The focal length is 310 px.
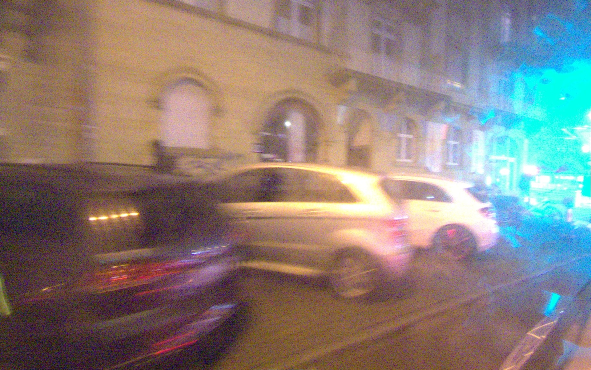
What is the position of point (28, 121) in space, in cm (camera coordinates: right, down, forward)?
(-571, -124, 662)

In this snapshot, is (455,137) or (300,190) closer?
(300,190)

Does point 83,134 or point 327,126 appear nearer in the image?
point 83,134

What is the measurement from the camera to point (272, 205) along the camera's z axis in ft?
12.9

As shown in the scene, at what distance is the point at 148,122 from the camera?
785cm

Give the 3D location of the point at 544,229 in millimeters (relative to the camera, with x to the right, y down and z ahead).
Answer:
(6971, 1267, 8433)

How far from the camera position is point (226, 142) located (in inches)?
352

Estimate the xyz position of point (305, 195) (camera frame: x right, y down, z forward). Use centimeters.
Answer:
(18, 18, 391)

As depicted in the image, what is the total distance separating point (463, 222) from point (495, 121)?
1354cm

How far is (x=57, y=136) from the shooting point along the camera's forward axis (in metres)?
6.89

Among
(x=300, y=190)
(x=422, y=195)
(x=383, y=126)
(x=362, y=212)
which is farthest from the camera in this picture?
(x=383, y=126)

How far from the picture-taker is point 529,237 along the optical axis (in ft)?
24.0

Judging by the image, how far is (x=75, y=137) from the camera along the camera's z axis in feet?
23.0

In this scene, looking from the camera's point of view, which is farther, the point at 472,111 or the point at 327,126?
the point at 472,111

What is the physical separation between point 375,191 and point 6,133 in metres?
7.62

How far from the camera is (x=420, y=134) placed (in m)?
13.5

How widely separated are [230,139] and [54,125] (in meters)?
4.12

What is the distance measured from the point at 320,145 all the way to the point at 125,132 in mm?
6459

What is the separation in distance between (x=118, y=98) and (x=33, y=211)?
631cm

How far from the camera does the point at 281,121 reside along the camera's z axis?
528 inches

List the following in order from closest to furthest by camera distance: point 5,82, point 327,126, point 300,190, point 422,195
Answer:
1. point 300,190
2. point 422,195
3. point 5,82
4. point 327,126

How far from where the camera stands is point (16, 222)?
218cm

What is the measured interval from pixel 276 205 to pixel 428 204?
305 cm
